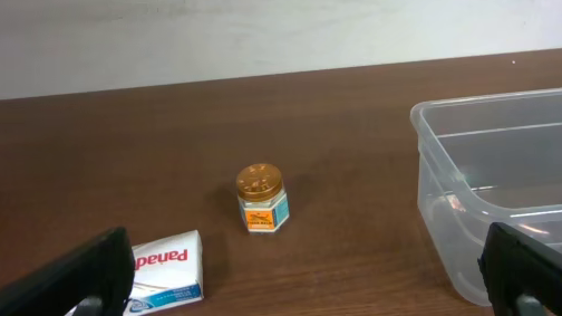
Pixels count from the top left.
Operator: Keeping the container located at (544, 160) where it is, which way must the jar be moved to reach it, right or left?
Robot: right
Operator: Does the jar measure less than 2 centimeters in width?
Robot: No
